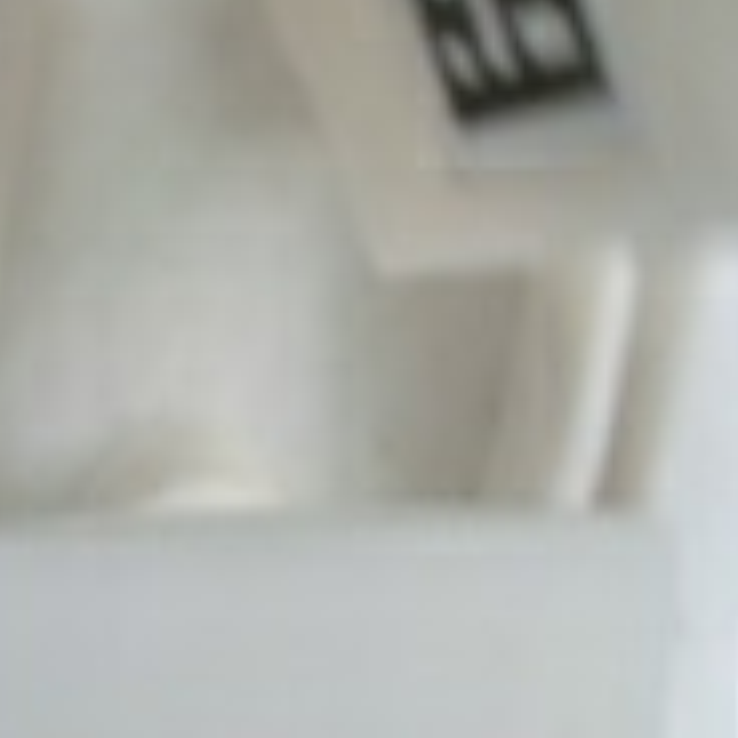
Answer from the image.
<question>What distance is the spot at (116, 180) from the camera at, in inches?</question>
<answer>Around 5.9 in</answer>
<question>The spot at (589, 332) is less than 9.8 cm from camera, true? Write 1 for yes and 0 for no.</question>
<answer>0</answer>
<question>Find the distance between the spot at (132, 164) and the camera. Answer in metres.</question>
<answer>Around 0.151 m</answer>
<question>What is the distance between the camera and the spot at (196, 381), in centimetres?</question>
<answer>Around 15.5 cm</answer>
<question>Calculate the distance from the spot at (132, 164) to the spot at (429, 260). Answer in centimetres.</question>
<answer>Around 4.2 cm</answer>
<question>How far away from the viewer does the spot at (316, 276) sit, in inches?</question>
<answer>Around 6.2 in</answer>
